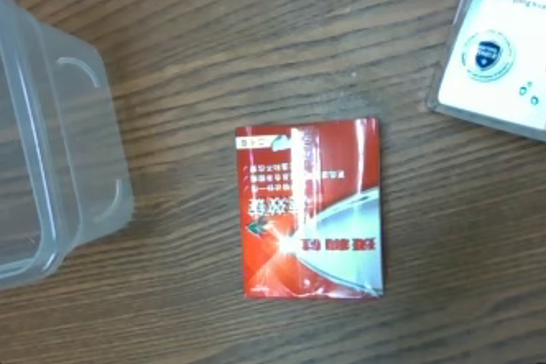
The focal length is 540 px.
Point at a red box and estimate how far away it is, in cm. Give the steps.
Pixel: (310, 165)
Edge pixels: (306, 126), (317, 297)
Span in the image = √((317 − 306)² + (297 − 126)²) = 171 px
Actual span ≈ 8.4 cm
Depth = focal length × actual span ÷ span in the image = 540 × 8.4 ÷ 171 = 26.5 cm
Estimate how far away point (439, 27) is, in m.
0.269
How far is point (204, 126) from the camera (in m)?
0.302
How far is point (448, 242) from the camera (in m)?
0.276
